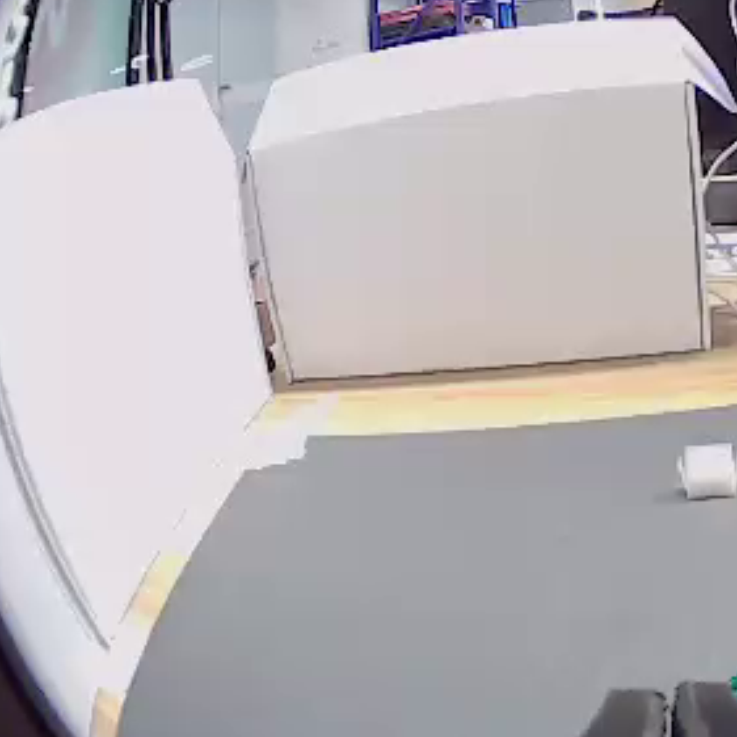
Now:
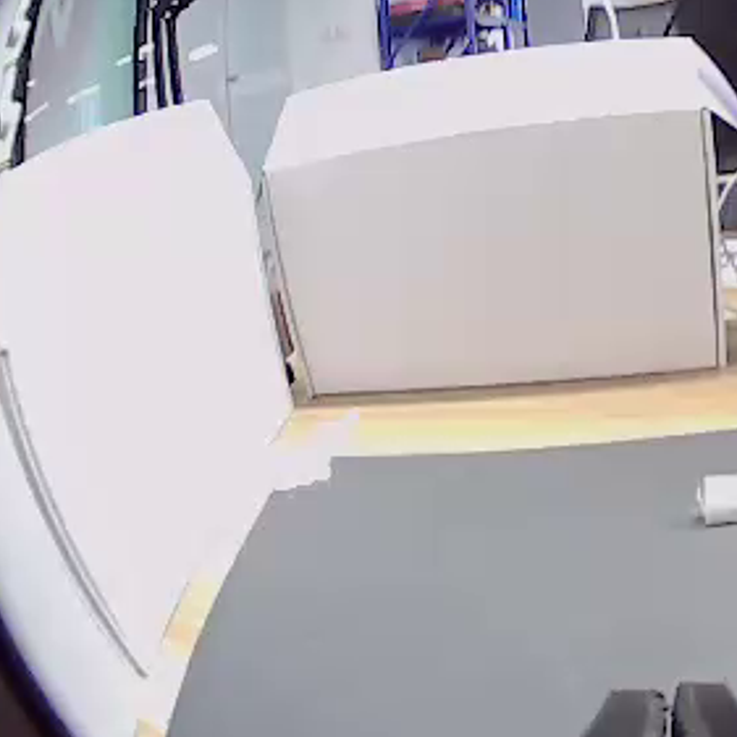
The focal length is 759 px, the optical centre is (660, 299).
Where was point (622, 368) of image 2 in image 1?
[606, 350]
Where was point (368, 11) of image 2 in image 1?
[359, 21]
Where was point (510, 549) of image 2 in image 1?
[485, 524]
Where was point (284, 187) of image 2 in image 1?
[268, 166]
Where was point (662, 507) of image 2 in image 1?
[645, 483]
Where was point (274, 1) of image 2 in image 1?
[266, 9]
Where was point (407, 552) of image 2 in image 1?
[380, 527]
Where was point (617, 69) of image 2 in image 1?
[601, 47]
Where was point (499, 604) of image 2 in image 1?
[472, 578]
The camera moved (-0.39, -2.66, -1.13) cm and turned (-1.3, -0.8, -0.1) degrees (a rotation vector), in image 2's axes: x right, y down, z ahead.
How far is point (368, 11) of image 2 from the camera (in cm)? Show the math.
Match in image 1: (359, 21)
Lens distortion: too large to triangulate
Depth ≈ 387.4 cm
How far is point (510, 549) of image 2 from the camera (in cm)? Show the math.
Match in image 1: (485, 524)
Lens distortion: too large to triangulate
Depth ≈ 36.4 cm
